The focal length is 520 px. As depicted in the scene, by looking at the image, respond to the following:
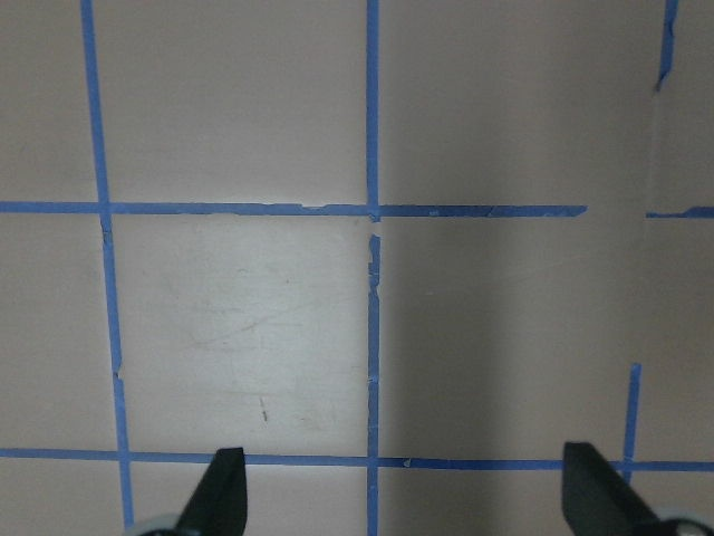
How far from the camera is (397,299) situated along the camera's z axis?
1.553ft

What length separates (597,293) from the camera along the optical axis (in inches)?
18.43

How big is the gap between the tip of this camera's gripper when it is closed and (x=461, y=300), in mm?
323

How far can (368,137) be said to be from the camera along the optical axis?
0.45 meters

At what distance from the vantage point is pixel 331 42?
1.438ft

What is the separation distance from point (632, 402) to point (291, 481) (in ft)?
1.09

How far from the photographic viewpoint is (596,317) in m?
0.47

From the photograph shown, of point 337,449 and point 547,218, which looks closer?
point 547,218

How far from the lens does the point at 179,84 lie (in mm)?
447

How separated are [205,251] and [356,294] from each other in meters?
0.14

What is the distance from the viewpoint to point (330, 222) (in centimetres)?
46.3

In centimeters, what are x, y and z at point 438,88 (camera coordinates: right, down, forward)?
(6.6, -15.3, 44.2)

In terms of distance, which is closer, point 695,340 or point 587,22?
point 587,22

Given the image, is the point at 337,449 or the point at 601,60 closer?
the point at 601,60

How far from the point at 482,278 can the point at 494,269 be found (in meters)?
0.01

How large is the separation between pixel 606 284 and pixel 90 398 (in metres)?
0.49

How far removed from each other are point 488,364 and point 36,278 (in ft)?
1.40

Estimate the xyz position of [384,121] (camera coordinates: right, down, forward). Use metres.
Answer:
(0.019, -0.127, 0.448)

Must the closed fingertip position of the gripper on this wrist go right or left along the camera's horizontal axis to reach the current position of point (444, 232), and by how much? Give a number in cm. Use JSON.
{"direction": "right", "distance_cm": 6.2}

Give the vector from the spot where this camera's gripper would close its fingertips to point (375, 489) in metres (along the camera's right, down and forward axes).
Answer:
(0.001, 0.159, 0.344)

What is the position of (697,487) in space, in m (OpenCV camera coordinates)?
(0.326, 0.214, 0.498)

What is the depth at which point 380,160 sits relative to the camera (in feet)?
1.49

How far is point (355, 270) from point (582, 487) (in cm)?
34.8

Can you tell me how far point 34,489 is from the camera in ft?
1.68

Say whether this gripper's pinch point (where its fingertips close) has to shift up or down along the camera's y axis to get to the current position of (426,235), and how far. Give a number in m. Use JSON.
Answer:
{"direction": "up", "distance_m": 0.087}
